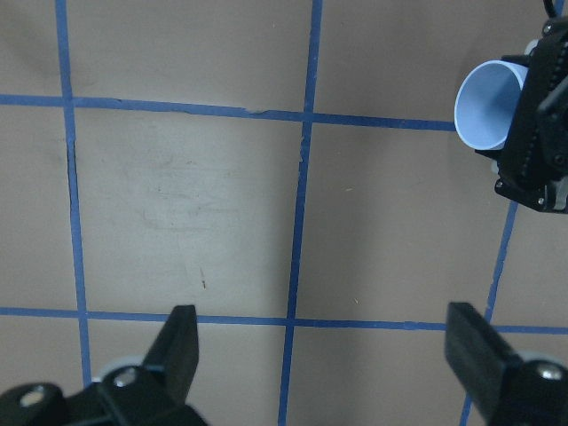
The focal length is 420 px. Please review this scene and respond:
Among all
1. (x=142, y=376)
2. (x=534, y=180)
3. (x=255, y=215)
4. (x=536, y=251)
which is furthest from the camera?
(x=536, y=251)

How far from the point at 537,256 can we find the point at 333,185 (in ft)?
0.850

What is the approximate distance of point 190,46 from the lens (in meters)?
0.404

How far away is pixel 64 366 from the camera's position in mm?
494

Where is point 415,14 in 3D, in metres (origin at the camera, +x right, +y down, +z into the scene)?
(0.122, -0.193, 0.406)

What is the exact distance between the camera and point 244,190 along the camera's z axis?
17.54 inches

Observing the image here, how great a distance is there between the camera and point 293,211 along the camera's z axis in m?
0.455

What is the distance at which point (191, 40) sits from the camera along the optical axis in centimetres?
40.2

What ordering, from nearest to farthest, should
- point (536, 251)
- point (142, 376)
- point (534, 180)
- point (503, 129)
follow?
1. point (142, 376)
2. point (534, 180)
3. point (503, 129)
4. point (536, 251)

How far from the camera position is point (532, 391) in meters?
0.091

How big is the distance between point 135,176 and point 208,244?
106 mm

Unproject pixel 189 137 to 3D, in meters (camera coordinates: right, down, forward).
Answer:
(-0.105, -0.076, 0.427)

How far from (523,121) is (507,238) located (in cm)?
22.5

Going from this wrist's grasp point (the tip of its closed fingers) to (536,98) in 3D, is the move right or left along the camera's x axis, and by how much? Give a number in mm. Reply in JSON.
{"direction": "right", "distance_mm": 157}

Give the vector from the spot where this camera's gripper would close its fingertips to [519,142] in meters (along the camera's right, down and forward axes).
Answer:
(0.152, -0.088, 0.136)

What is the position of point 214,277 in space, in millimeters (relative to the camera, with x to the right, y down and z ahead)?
(-87, 75, 472)

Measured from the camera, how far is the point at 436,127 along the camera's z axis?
0.437 m

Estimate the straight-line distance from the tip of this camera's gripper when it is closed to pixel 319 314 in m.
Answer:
0.344

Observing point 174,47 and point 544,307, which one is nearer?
point 174,47

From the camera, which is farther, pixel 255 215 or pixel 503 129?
pixel 255 215

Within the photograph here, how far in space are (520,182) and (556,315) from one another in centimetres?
29.5

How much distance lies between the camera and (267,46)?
0.407m

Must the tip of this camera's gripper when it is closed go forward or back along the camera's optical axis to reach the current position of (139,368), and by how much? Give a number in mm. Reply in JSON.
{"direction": "back", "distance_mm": 56}

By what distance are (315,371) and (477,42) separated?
0.412 meters

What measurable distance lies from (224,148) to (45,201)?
198mm

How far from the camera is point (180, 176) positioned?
43.8 centimetres

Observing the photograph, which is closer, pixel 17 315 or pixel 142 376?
pixel 142 376
